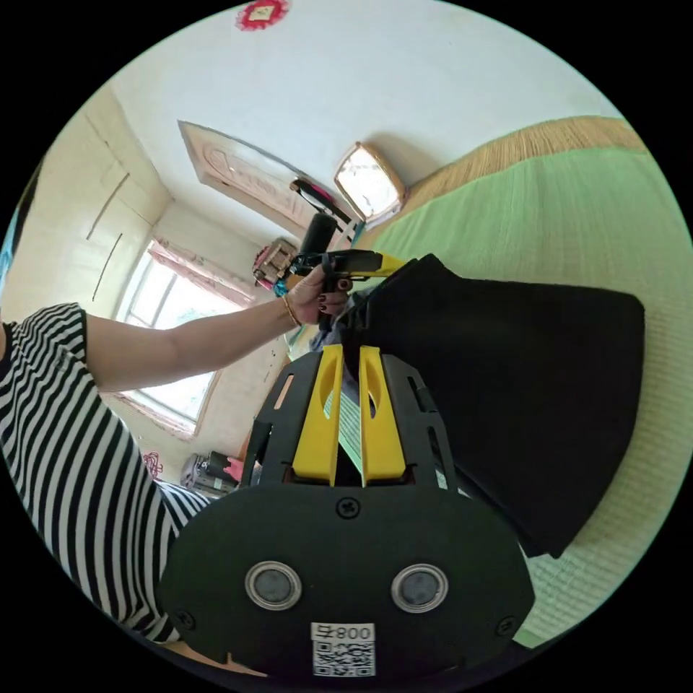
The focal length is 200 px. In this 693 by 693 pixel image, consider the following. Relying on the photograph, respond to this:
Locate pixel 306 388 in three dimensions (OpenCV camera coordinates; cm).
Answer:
(-1.7, 1.5, 8.9)

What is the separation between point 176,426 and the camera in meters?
2.615

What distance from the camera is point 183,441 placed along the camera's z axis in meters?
2.715

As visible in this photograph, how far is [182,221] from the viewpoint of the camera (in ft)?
6.764

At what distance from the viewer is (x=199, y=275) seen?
242.3 cm

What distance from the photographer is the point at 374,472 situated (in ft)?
0.195

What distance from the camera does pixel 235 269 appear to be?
100.33 inches

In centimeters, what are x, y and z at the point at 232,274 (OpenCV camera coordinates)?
(-161.3, -115.8, 255.0)

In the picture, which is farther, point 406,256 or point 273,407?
point 406,256

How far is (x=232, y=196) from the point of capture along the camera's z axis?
1.518 meters

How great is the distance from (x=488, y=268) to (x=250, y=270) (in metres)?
3.058

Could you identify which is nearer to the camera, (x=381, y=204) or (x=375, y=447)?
(x=375, y=447)

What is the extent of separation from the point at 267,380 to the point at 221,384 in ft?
2.478

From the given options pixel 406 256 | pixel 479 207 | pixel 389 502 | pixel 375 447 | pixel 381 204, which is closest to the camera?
pixel 389 502

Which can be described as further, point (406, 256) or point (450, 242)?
point (406, 256)

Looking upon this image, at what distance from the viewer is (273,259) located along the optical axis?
2.059 metres

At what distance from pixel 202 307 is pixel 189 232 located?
1.215 meters

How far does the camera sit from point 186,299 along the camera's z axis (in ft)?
8.581

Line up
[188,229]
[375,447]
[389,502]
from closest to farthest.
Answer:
[389,502] < [375,447] < [188,229]

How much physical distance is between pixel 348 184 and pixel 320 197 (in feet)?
1.012

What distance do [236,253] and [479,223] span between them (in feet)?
10.218

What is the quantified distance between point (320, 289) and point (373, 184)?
863 mm

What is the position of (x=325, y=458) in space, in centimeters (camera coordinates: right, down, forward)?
(-0.6, 3.5, 6.3)
